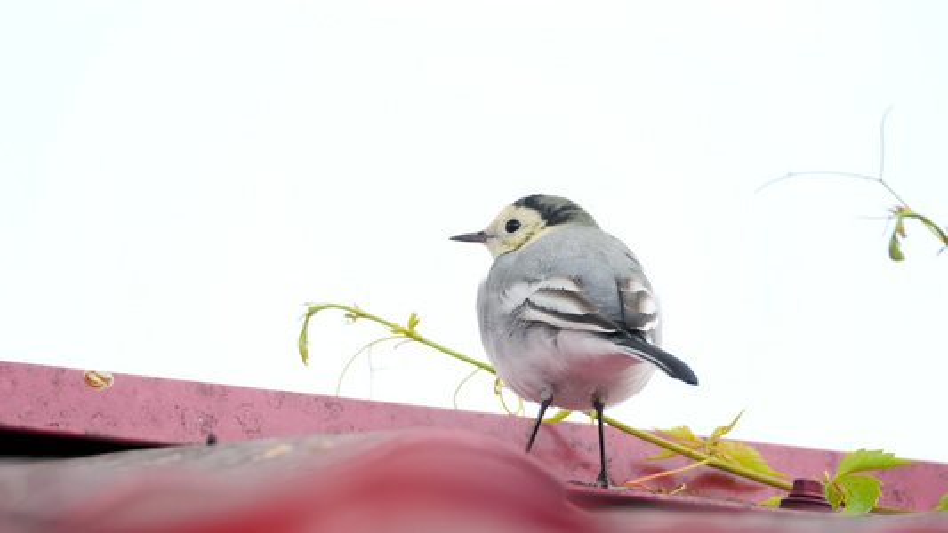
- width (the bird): 4.8 cm
